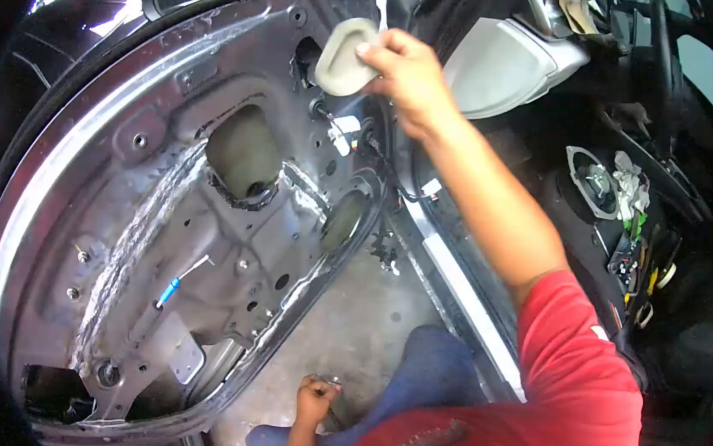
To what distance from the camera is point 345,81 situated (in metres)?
0.26

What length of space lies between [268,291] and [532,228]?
1.446 ft

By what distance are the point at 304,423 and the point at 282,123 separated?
2.039 ft

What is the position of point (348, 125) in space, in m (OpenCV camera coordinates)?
(-0.012, -0.128, 0.328)

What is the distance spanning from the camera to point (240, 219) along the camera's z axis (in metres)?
0.32

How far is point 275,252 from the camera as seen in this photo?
43.2 cm

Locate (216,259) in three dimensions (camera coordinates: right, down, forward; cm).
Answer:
(-18.0, 4.7, 30.1)

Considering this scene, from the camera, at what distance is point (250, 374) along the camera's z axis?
0.54m

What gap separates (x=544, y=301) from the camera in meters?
0.23

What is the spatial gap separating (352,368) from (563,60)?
1.09m

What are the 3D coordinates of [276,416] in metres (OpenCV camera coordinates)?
(-0.345, 0.799, 0.826)

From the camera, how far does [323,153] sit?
0.39 metres

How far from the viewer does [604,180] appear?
1.242ft

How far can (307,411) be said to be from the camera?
49.9cm

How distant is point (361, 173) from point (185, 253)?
0.38 m

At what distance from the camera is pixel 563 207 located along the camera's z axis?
444 mm
